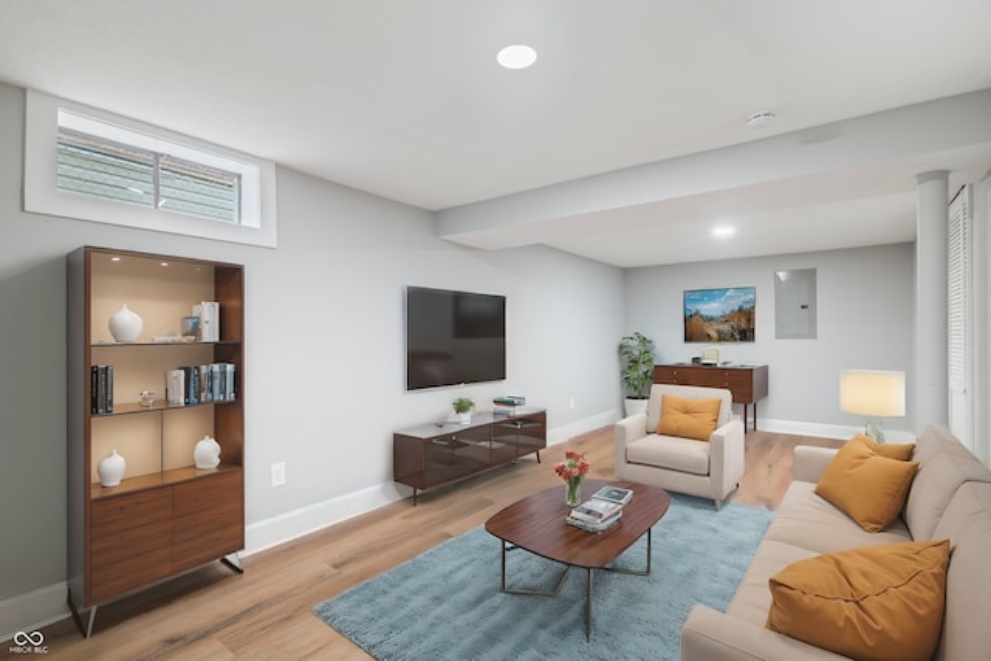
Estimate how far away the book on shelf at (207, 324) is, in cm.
269.3
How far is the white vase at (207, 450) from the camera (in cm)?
265.6
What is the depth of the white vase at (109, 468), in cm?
232.8
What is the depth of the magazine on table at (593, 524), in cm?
241.0
